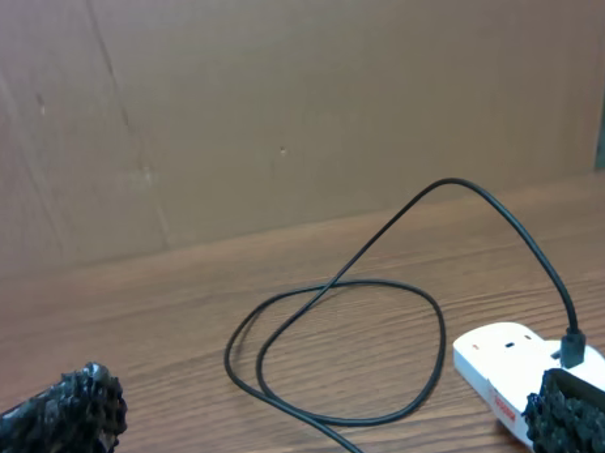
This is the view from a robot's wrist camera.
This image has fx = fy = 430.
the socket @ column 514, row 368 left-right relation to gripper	Right.
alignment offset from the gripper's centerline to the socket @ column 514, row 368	11.1 cm right and 11.3 cm down.
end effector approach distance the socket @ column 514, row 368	13.1 cm.
